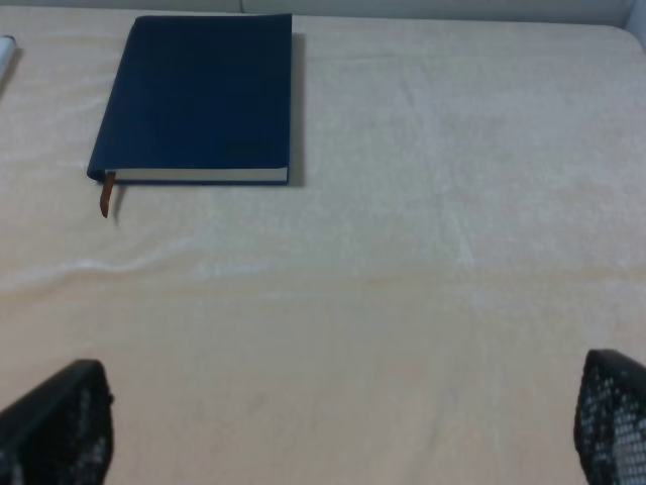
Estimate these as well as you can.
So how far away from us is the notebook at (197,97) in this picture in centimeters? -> Roughly 53 centimetres
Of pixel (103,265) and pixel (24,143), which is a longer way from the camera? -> Pixel (24,143)
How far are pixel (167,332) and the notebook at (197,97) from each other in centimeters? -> Roughly 22 centimetres
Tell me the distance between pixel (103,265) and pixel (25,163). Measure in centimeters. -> Roughly 13 centimetres
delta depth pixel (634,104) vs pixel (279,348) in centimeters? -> Roughly 17 centimetres
